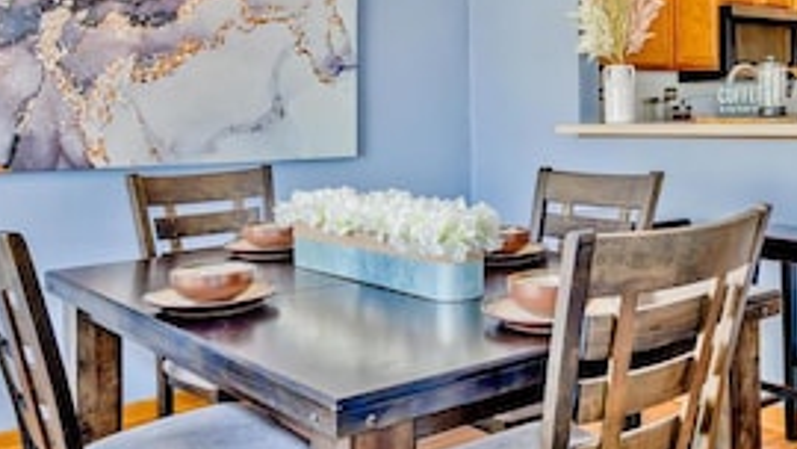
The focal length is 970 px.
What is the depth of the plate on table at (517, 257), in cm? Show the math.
Opposite edges: (484, 263), (548, 253)
Actual size ~ 14.7 cm
Size in pixels = sqrt((548 - 484)**2 + (263 - 253)**2) = 65 px
Distance = focal length * actual size / size in pixels = 970 * 14.7 / 65 = 219.4 cm
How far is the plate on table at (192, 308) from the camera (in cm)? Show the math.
Opposite edges: (143, 302), (274, 290)
Actual size ~ 24.4 cm
Size in pixels = sqrt((274 - 143)**2 + (302 - 290)**2) = 132 px
Distance = focal length * actual size / size in pixels = 970 * 24.4 / 132 = 179.3 cm
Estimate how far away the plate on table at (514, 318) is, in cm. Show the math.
Opposite edges: (483, 308), (552, 324)
Actual size ~ 12.2 cm
Size in pixels = sqrt((552 - 483)**2 + (324 - 308)**2) = 71 px
Distance = focal length * actual size / size in pixels = 970 * 12.2 / 71 = 166.7 cm
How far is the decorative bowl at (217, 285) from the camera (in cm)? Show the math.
Opposite edges: (170, 288), (255, 279)
Actual size ~ 15.9 cm
Size in pixels = sqrt((255 - 170)**2 + (288 - 279)**2) = 85 px
Distance = focal length * actual size / size in pixels = 970 * 15.9 / 85 = 181.4 cm
